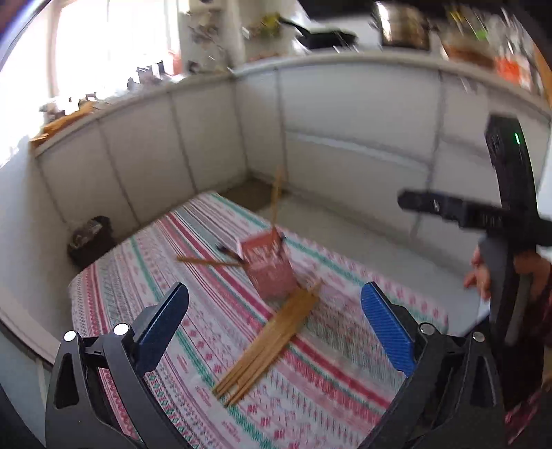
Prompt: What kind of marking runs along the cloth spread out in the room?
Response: It has coloured stripes, including red and green ones.

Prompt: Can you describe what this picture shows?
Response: A gripper's two black fingers reach over a cloth with a pink holder and wooden pieces on it, in a room with pale cabinets and a second black gripper device held at the right.

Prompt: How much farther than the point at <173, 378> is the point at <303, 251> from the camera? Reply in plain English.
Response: About 205mm further away.

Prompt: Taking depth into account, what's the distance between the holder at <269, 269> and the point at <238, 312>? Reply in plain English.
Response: Roughly 116mm.

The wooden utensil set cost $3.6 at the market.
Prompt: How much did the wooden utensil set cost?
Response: $3.6

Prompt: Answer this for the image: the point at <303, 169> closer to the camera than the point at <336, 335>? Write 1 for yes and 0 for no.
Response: 0

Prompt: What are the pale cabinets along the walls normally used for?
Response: They are normally used for storing household items.

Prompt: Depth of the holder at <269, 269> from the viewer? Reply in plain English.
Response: Looks like 320mm.

